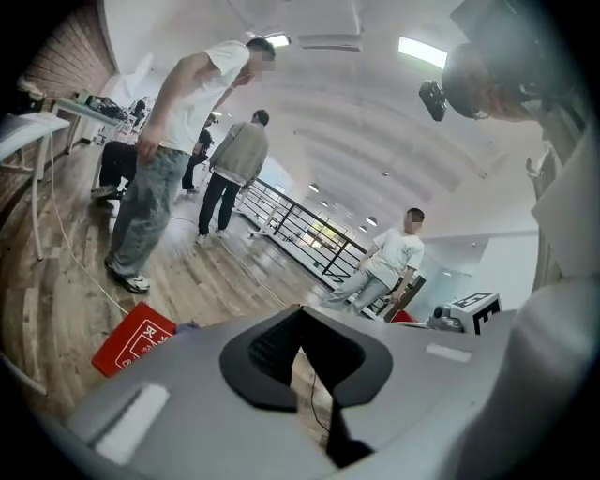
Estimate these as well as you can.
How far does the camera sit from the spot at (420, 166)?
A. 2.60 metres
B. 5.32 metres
A
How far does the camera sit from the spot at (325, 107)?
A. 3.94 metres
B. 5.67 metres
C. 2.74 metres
C
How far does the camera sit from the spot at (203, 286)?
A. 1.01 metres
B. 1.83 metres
A
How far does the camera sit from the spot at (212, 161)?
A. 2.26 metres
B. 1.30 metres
B
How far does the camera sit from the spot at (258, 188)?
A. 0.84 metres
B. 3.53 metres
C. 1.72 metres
B
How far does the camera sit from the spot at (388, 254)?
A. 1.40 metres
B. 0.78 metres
A
